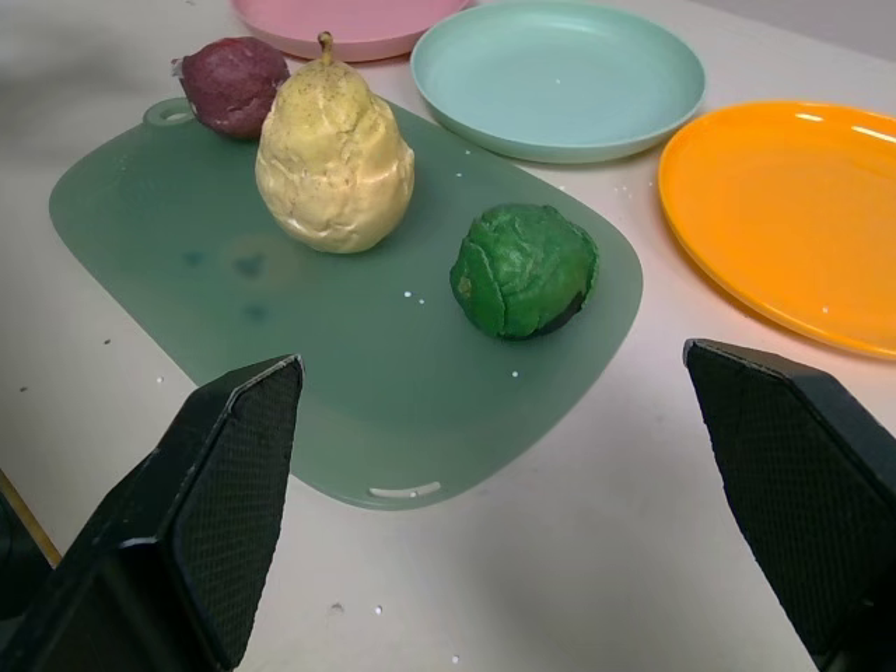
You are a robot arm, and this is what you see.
1. Measured side to side, is the yellow fruit larger than 6 inches? Answer in JSON.
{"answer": false}
2. How far away does the yellow fruit sit from the point where this was shot? In inches, please. Answer in JSON.
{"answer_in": 9.1}
